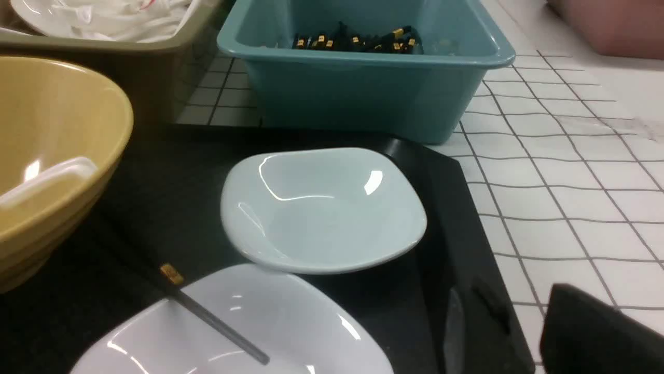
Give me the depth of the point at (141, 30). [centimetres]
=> I'd estimate 42.8 cm.
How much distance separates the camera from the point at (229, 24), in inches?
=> I'd say 15.3 in.
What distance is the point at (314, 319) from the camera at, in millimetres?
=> Estimated at 249 mm.
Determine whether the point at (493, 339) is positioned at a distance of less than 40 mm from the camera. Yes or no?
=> No
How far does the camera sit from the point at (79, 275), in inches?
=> 11.5 in or so.
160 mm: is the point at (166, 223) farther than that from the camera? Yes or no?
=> Yes
